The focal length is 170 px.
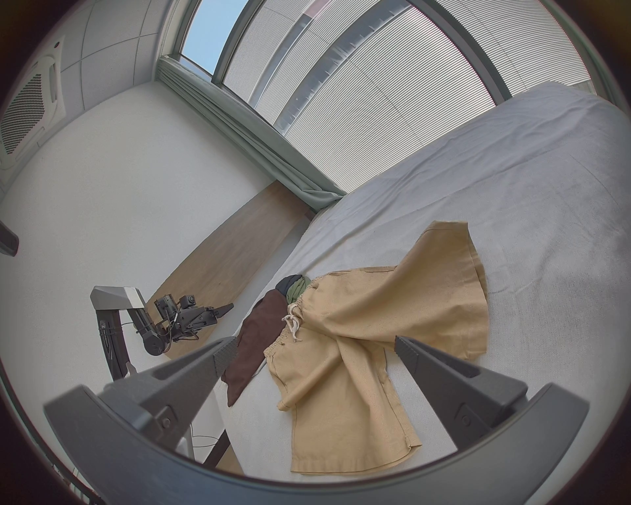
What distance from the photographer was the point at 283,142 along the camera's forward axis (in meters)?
1.127

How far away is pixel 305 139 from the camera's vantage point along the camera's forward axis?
1.167m

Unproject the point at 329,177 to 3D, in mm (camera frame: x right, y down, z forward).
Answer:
(121, -614, 1307)

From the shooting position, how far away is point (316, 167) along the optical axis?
1241 millimetres

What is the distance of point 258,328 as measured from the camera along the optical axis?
539 mm

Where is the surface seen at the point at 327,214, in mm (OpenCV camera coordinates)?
(93, -277, 1206)

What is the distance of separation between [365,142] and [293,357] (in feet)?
4.178

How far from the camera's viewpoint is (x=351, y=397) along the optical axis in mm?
212

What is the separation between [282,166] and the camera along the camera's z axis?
1.231 metres

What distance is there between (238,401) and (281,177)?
1.380 metres

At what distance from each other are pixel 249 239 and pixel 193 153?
0.860 m

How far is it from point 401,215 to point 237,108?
142.6 cm

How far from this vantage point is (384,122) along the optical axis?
2.913 ft

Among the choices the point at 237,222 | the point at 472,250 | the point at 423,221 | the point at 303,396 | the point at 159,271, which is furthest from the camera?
the point at 237,222

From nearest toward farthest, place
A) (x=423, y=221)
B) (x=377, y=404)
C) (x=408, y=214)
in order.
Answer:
(x=377, y=404) → (x=423, y=221) → (x=408, y=214)

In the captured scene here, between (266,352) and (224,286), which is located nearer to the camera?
(266,352)

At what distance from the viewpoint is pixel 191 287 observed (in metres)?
0.831

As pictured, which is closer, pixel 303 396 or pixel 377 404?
pixel 377 404

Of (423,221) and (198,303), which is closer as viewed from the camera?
(423,221)

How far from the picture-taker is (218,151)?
117.3 cm

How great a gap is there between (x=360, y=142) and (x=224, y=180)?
103.9cm

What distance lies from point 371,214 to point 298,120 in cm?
102.7

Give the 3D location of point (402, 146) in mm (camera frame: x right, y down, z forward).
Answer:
(586, -709, 940)
